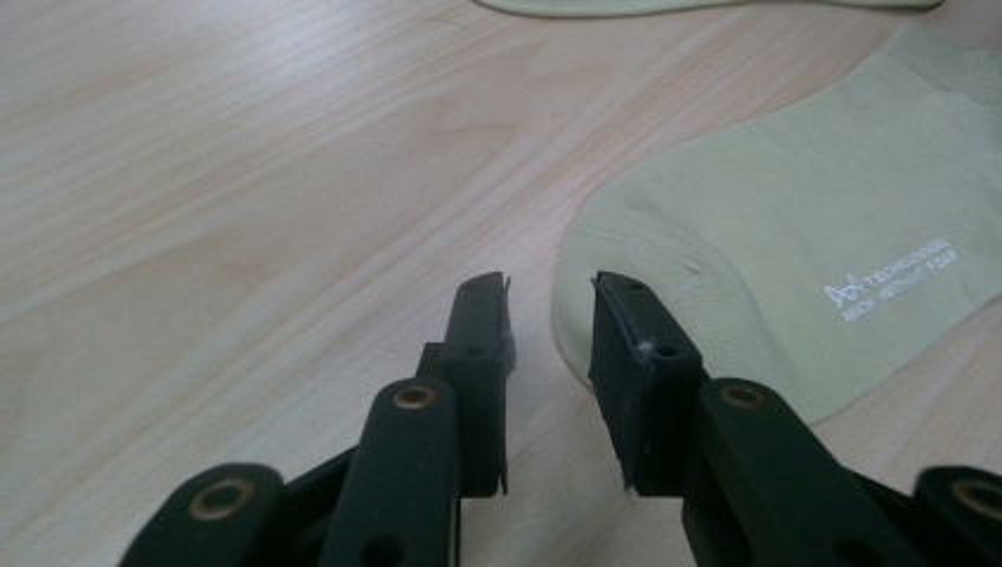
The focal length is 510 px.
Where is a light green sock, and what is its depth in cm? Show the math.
Pixel: (804, 230)
Endpoints: (743, 127), (873, 384)
Size in the image = √((873 - 743)² + (384 - 127)²) = 288 px
True size ≈ 8.2 cm
Depth = focal length × true size / size in the image = 510 × 8.2 / 288 = 14.5 cm
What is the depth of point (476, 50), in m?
0.166
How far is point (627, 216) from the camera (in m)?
0.142
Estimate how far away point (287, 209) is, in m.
0.137
